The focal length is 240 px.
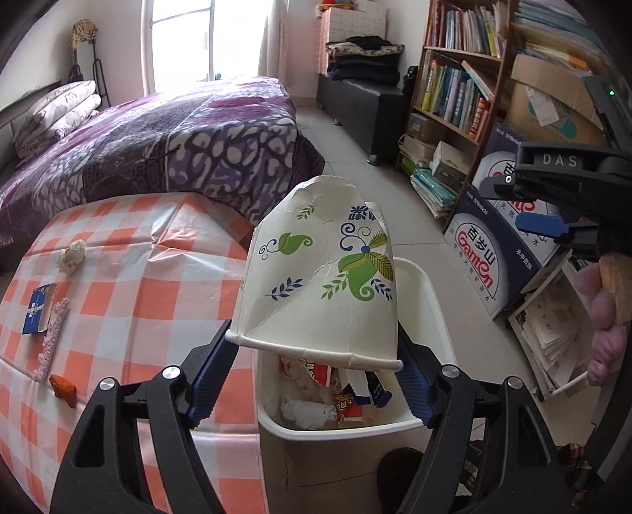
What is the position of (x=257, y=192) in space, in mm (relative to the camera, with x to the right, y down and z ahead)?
(-106, -136, 460)

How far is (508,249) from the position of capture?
0.503m

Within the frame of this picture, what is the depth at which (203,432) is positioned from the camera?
16.6 centimetres

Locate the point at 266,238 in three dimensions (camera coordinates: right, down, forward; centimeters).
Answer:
(-2.1, -1.1, 11.2)

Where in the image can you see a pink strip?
(51,340)

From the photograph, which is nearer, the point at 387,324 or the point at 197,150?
the point at 387,324

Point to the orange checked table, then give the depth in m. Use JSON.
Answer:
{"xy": [130, 285], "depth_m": 0.256}

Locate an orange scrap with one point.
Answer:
[64, 390]

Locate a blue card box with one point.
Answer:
(40,308)

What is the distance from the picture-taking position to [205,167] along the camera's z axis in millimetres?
436

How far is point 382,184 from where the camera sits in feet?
3.369

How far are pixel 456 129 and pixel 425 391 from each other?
90.2cm

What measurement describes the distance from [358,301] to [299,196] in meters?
0.061

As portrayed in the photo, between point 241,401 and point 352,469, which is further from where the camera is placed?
point 352,469

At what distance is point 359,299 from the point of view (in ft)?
0.299

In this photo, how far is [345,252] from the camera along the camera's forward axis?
102mm

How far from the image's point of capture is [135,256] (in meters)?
0.286

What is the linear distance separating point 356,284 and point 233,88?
1.222m

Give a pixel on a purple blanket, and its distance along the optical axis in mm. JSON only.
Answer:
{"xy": [158, 135], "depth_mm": 417}

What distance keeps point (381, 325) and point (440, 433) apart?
0.047 m

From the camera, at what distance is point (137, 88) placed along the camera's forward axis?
4.994 feet

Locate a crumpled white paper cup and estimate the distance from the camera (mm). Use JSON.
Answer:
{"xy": [316, 277], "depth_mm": 98}

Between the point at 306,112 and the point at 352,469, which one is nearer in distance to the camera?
the point at 352,469
